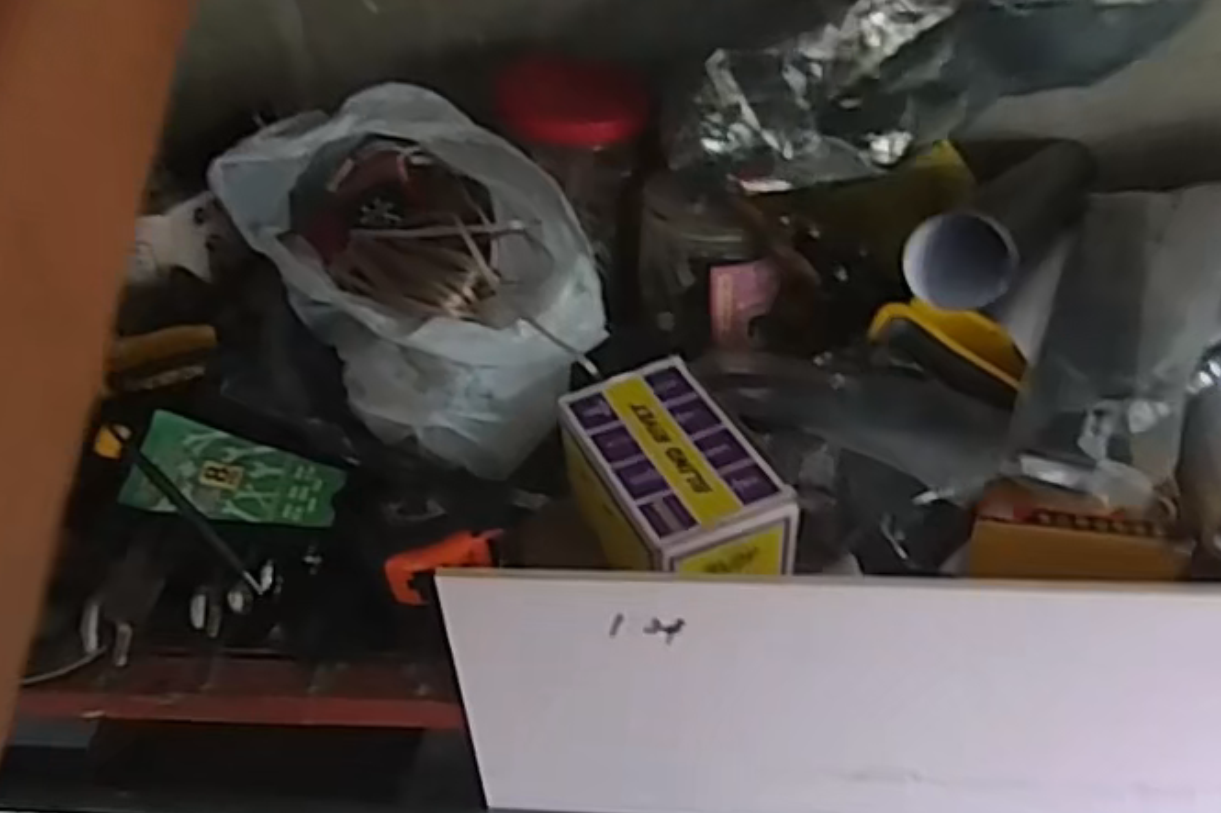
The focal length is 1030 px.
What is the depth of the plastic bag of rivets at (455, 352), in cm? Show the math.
Endpoints: (285, 121), (512, 474)
True span ≈ 26.2 cm
Apparent span = √((512 − 285)² + (474 − 121)²) = 420 px
Depth = focal length × true span / apparent span = 1030 × 26.2 / 420 = 64.3 cm
